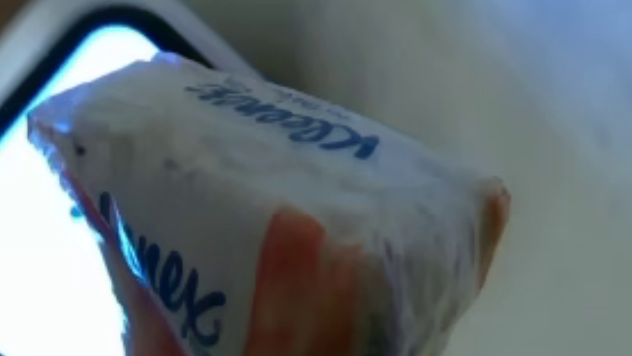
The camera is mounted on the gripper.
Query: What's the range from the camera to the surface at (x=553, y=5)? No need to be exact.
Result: 0.19 m
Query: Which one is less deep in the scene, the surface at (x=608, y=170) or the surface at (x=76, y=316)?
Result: the surface at (x=76, y=316)
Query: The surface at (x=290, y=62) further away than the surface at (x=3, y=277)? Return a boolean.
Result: true
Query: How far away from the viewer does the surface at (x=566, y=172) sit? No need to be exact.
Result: 0.22 m
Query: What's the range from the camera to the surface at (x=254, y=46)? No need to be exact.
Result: 0.24 m
